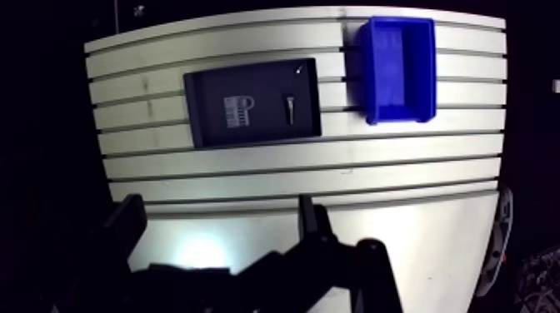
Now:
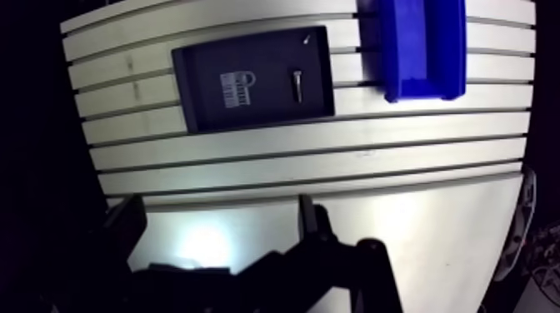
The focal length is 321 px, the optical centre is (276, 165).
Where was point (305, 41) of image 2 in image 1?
[297, 71]
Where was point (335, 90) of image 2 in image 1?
[322, 114]
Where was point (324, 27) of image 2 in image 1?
[314, 60]
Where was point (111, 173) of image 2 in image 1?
[121, 182]
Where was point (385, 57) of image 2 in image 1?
[366, 85]
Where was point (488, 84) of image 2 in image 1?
[462, 109]
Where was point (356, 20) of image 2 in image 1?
[342, 53]
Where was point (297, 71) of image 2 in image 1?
[290, 96]
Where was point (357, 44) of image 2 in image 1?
[343, 74]
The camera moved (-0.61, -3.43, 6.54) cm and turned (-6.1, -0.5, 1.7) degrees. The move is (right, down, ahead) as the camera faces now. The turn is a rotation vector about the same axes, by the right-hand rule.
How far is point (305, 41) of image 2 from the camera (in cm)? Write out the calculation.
Same point in image 1: (297, 71)
Lens distortion: too large to triangulate
Estimated depth ≈ 40.7 cm
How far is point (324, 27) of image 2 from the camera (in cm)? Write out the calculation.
Same point in image 1: (314, 60)
Lens distortion: too large to triangulate
Estimated depth ≈ 38.6 cm
